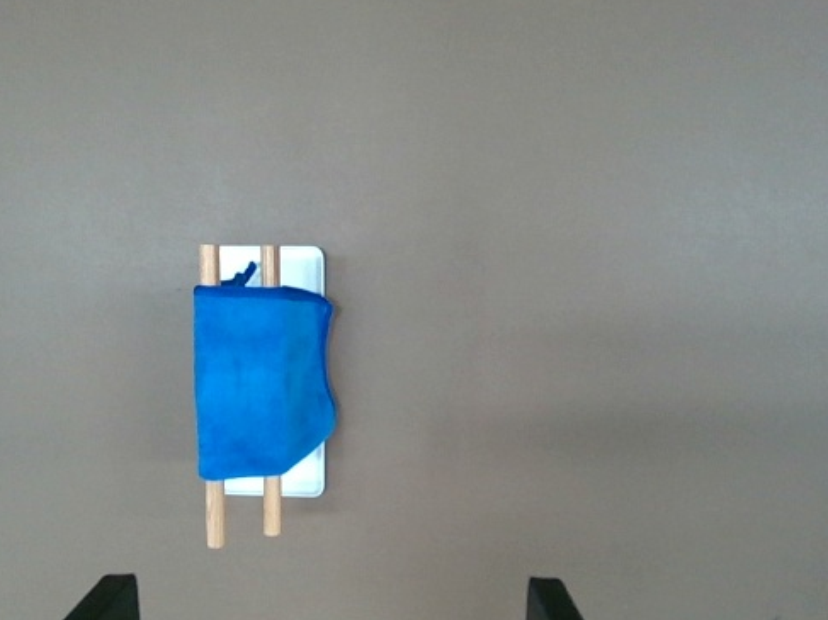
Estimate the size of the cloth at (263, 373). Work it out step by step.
Real span: about 15.1 cm
Edge pixels: (262, 287), (266, 474)
Apparent span = sqrt((266 - 262)^2 + (474 - 287)^2) = 187 px
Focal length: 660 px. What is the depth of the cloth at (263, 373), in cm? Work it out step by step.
Distance = focal length * real span / apparent span = 660 * 15.1 / 187 = 53.3 cm
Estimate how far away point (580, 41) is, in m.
0.58
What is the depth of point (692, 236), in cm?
60.3
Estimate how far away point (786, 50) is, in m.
0.58
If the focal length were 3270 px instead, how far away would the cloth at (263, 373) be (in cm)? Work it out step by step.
Distance = focal length * real span / apparent span = 3270 * 15.1 / 187 = 264.0 cm
